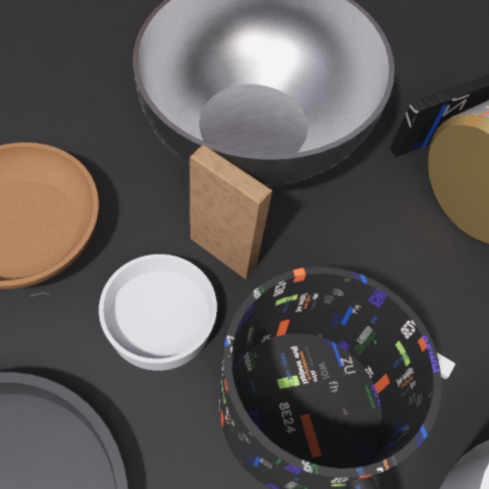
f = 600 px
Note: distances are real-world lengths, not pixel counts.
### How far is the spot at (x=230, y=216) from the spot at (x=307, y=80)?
14.2 centimetres

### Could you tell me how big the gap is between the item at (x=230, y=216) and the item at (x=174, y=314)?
1.8 centimetres

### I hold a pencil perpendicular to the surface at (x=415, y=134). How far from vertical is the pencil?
90 degrees

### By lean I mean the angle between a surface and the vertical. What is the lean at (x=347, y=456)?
90 degrees

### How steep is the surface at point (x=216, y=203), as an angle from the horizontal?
90 degrees

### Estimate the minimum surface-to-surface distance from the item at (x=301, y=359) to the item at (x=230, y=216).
3.2 centimetres

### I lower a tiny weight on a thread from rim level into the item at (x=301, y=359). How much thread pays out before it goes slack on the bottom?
6.6 centimetres

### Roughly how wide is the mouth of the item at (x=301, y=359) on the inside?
7.7 centimetres

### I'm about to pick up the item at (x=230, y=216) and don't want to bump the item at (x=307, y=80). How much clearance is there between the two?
1.0 centimetres

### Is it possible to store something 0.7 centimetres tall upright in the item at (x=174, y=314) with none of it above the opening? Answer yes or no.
yes

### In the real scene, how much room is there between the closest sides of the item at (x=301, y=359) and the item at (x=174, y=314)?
1.5 centimetres

